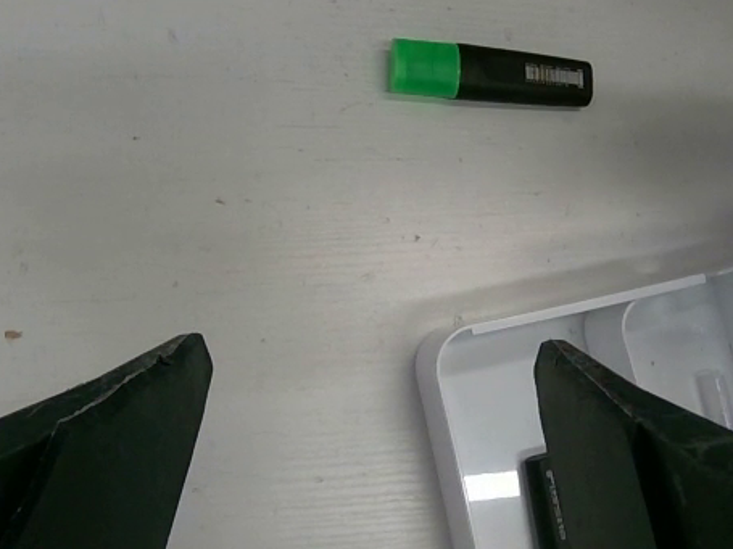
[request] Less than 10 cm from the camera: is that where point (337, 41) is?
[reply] no
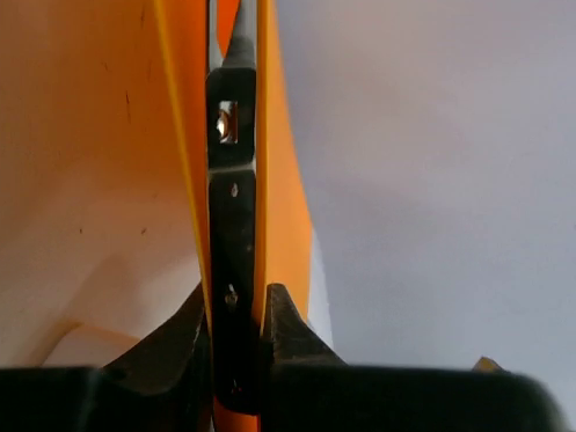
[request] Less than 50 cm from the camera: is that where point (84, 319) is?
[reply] yes
